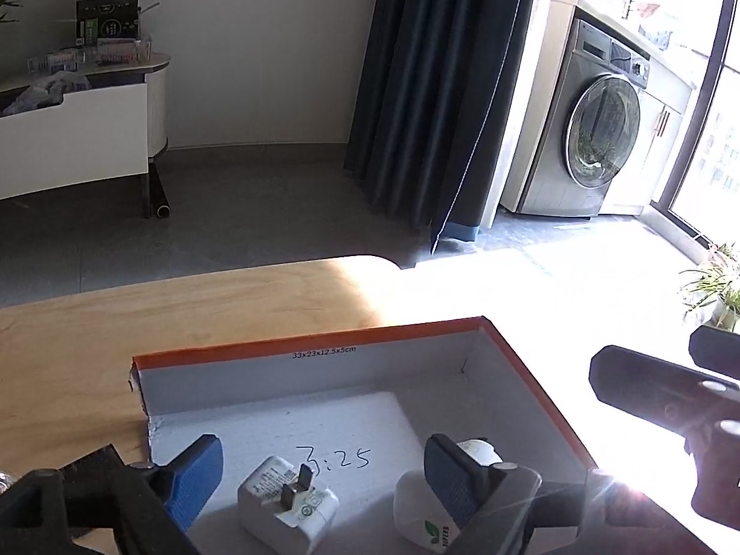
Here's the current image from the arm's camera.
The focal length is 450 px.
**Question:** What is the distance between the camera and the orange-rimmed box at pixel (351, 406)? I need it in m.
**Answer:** about 0.270 m

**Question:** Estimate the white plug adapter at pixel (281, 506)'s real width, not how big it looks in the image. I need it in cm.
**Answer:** about 4.1 cm

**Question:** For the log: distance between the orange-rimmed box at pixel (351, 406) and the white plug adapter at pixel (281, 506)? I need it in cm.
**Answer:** about 10.5 cm

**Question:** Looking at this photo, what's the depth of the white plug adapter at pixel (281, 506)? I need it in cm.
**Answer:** about 17.5 cm

